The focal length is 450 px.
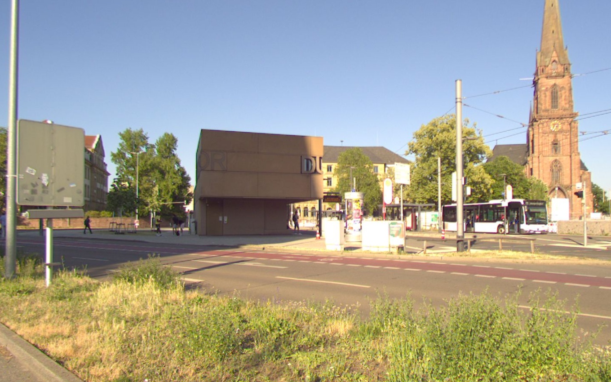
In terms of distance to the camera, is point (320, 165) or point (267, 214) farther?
point (267, 214)

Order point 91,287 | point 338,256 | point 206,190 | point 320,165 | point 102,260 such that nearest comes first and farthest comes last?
point 91,287 → point 338,256 → point 102,260 → point 206,190 → point 320,165

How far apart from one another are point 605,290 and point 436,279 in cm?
350

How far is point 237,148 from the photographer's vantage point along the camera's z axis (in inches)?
1307

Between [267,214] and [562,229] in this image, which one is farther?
[562,229]

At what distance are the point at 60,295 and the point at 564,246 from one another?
24.7 meters

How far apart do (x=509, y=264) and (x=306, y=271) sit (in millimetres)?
6381

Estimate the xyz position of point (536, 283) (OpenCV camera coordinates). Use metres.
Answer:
(5.15, 1.99, 9.58)

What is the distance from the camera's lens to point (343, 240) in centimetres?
2009

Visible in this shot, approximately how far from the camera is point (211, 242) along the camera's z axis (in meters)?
30.6

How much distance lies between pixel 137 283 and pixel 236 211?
27389 mm

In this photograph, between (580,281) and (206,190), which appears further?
(206,190)

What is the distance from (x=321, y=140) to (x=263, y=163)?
4864 mm

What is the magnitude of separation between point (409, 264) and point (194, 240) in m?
21.6

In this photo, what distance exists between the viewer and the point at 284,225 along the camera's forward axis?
37.8 m

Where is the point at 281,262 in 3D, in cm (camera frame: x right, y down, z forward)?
(-81, 239, 1544)

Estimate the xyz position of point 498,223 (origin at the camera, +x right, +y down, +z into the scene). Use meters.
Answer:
(16.12, 2.62, 36.26)

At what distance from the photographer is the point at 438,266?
13.2m

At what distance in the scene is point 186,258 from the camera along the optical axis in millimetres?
18026

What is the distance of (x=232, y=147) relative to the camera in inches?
1303

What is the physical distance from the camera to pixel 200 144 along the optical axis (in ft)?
107

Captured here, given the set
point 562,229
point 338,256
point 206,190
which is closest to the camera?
point 338,256

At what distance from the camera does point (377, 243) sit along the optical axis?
18486 millimetres
